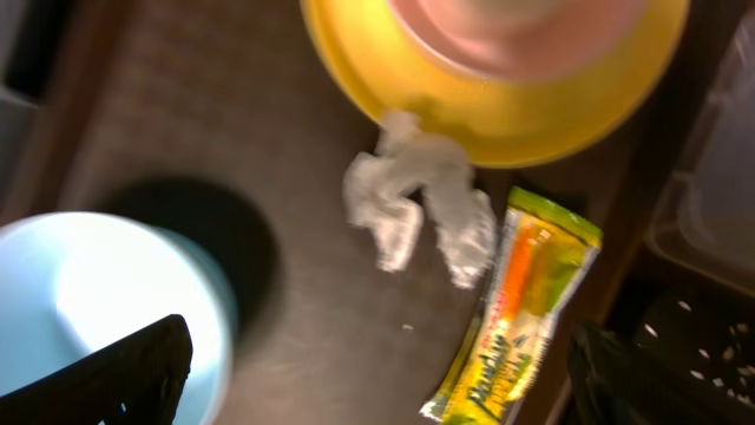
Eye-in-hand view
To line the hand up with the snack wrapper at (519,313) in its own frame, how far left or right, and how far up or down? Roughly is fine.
right by 7 centimetres, down by 6 centimetres

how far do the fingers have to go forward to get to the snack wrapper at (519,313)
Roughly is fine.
approx. 9 centimetres

